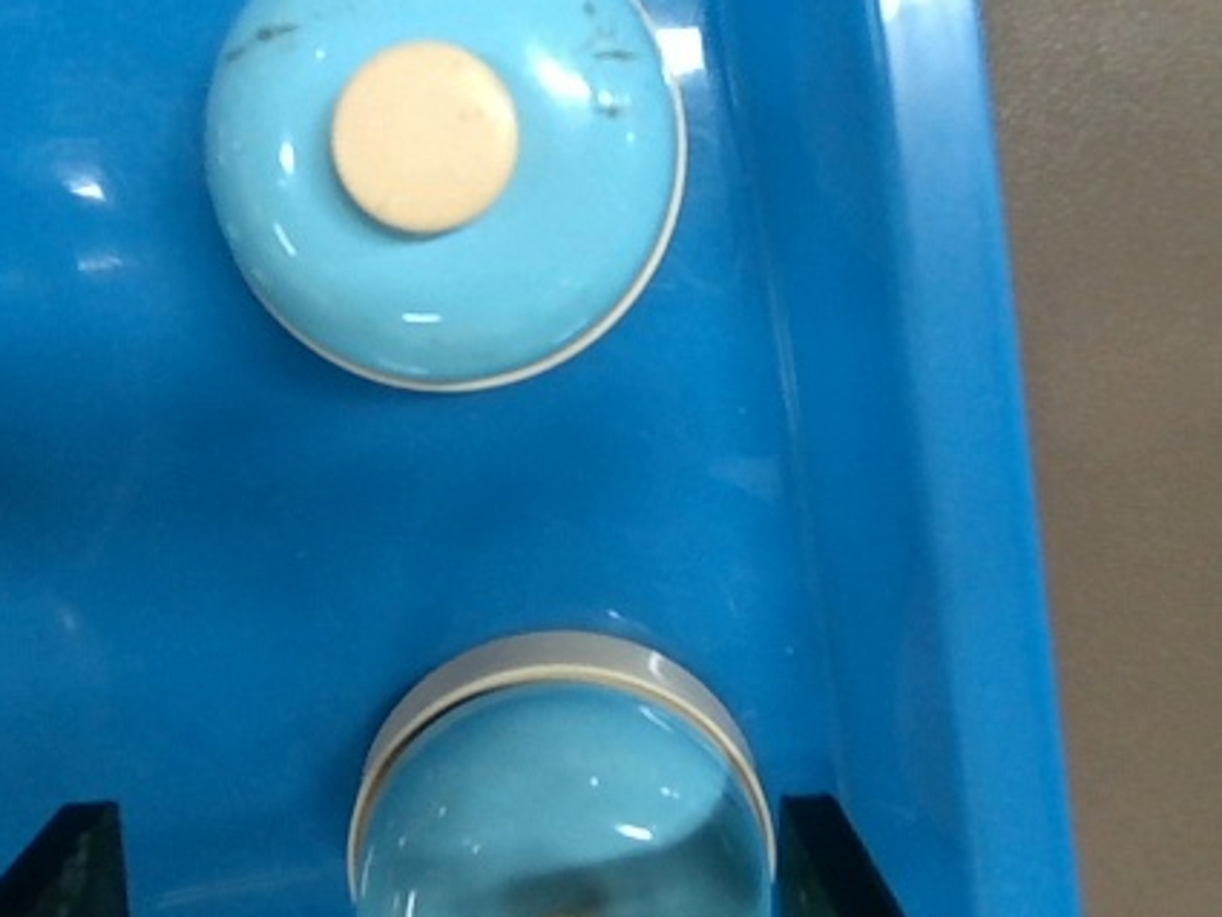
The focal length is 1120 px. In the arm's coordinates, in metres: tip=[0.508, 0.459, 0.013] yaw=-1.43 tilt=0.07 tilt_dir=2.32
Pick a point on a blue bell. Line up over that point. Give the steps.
Blue bell: pixel (564, 863)
Going straight down, the gripper lands at: (451, 817)
Gap right in the picture: about 0.017 m
Gap up in the picture: about 0.006 m (measured in the arm's xy plane; from this camera angle, the point appears below the landing spot)
Picture right, in the arm's axes = (cos(yaw), sin(yaw)) = (cos(-1.43), sin(-1.43)) = (0.140, -0.990)
Picture up, in the arm's axes = (-sin(yaw), cos(yaw)) = (0.990, 0.140)
Move = gap right * picture right + gap up * picture up = 0.017 * (0.140, -0.990) + 0.006 * (0.990, 0.140) = (0.008, -0.016) m
New position = tip + move = (0.508, 0.459) + (0.008, -0.016) = (0.516, 0.443) m
Distance to move = sqrt(0.008^2 + (-0.016)^2) = 0.018 m
Lined up to begin with (within 0.02 m)? 0.018 < 0.02, so yes
